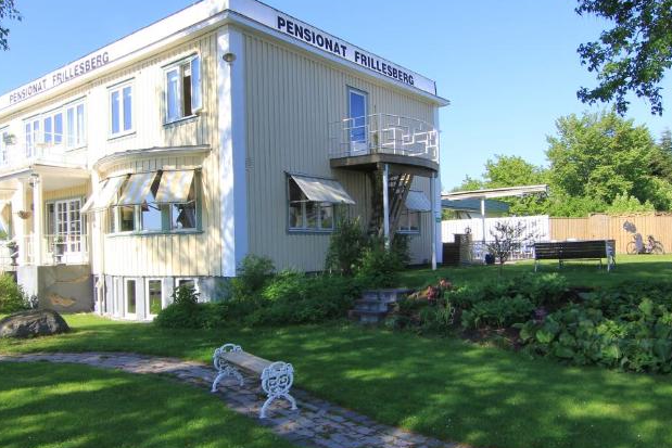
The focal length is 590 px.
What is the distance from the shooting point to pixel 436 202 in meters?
21.6

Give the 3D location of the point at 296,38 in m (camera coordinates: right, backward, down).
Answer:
(-1.11, -16.62, -5.18)

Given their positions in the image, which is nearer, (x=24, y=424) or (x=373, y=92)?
(x=24, y=424)

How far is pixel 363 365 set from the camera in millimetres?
8231

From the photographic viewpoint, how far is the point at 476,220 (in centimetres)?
3446

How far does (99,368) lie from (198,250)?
6.90m

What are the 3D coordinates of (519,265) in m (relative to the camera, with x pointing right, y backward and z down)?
(6.64, -21.51, 1.51)

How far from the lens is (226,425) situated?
5775 mm

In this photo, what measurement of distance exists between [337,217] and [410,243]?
408 cm

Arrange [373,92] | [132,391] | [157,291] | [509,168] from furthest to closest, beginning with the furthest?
[509,168] > [373,92] > [157,291] > [132,391]

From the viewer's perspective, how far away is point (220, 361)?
7863mm

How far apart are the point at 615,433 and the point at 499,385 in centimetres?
166

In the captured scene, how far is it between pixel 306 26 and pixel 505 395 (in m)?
13.3

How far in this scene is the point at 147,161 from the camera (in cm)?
1590

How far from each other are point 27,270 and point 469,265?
1532 cm

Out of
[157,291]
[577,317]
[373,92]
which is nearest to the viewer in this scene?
[577,317]

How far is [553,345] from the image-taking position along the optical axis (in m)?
8.32

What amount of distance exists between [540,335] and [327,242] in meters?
9.51

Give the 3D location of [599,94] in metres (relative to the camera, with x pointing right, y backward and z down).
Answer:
(4.36, -9.93, -2.13)

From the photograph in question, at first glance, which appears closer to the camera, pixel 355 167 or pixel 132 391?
pixel 132 391

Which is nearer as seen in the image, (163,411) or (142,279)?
(163,411)

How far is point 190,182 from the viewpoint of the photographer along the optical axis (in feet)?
50.3

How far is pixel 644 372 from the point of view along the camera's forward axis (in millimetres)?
7373
